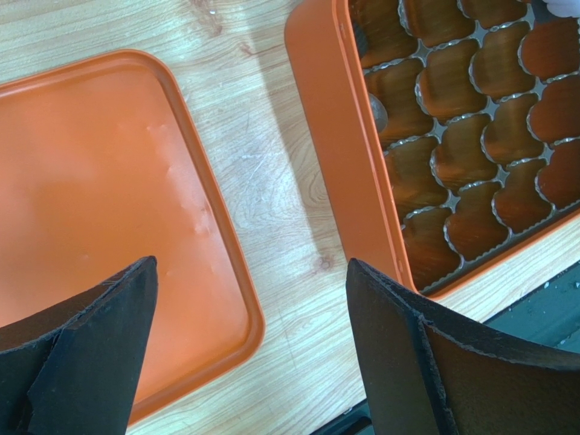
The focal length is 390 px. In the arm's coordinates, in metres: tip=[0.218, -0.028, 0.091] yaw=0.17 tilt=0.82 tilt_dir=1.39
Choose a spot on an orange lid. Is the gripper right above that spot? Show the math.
Orange lid: pixel (25, 182)
Going straight down, the gripper lands at: (203, 238)
Offset right in the image ≈ -0.089 m
Offset up in the image ≈ 0.032 m
Image right, in the arm's axes = (cos(yaw), sin(yaw)) = (cos(0.17), sin(0.17)) = (0.986, 0.169)
Image up, in the arm's axes = (-sin(yaw), cos(yaw)) = (-0.169, 0.986)
Move = offset right × image right + offset up × image up = -0.089 × (0.986, 0.169) + 0.032 × (-0.169, 0.986) = (-0.093, 0.017) m
New position = tip + move = (0.218, -0.028) + (-0.093, 0.017) = (0.125, -0.011) m
Length of the move = √((-0.093)² + 0.017²) = 0.095 m
Lined up (within 0.02 m)? 0.095 ≥ 0.02, so no
